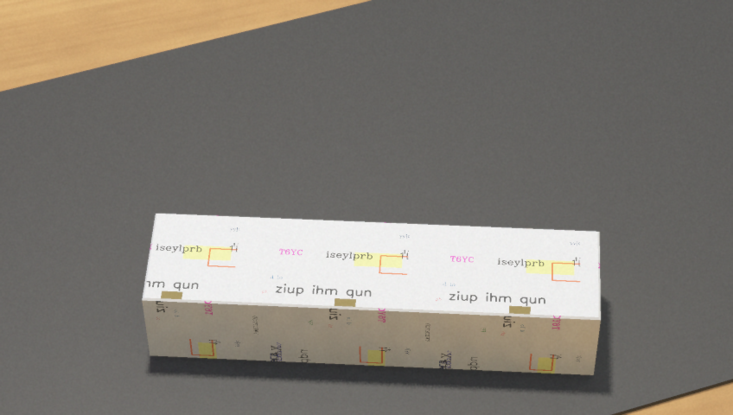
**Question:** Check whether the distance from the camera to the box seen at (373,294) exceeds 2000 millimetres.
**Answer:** No.

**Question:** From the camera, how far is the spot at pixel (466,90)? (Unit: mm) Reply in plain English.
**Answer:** In camera coordinates, the spot at pixel (466,90) has a depth of 1006 millimetres.

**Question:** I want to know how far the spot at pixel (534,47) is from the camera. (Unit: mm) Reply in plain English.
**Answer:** From the lens, the spot at pixel (534,47) is about 1023 millimetres away.

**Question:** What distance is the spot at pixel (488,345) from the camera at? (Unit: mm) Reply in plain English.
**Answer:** The distance from the camera to the spot at pixel (488,345) is 889 millimetres.

